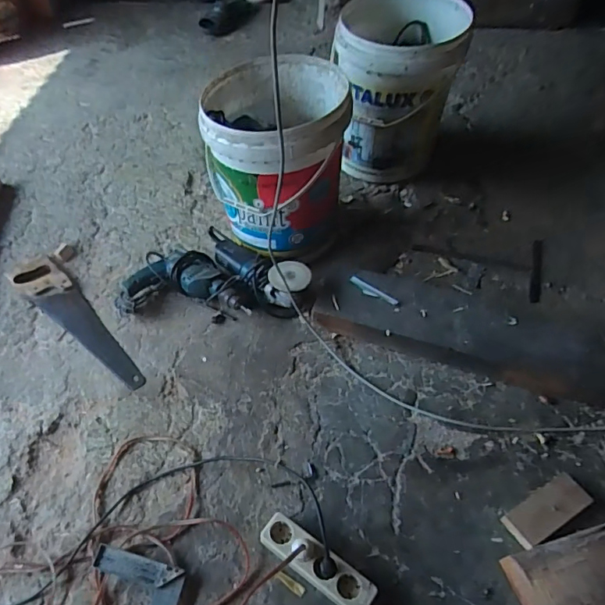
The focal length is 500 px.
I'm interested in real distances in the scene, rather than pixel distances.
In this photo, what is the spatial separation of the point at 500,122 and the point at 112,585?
5.398ft

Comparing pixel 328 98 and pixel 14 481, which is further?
pixel 328 98

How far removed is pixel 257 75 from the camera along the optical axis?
3.806 feet

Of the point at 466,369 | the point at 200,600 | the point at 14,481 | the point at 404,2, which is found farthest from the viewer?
the point at 404,2

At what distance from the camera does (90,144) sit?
1.563 meters

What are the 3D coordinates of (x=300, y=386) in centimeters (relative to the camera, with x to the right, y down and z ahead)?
(-0.9, 18.0, 103.6)

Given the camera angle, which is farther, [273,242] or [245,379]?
[273,242]

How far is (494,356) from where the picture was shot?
1.032 metres

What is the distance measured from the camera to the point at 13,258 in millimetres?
1247

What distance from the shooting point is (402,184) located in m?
1.474

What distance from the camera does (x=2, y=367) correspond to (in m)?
1.058

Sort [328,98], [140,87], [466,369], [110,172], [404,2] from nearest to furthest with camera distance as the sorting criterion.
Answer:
[466,369], [328,98], [404,2], [110,172], [140,87]

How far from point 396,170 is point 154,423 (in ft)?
3.100

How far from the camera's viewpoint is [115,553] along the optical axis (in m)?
0.782

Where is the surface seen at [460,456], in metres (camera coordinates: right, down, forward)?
(0.290, 0.292, 0.949)

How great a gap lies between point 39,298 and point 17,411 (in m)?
0.310

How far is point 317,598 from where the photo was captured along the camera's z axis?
30.73 inches

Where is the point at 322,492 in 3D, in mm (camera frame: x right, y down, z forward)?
(33, 350, 894)

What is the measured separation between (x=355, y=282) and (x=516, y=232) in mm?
473

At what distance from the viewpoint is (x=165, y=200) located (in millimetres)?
1398

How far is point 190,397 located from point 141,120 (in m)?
1.065

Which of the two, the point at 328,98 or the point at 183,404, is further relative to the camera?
the point at 328,98

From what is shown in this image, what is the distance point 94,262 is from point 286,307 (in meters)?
0.547
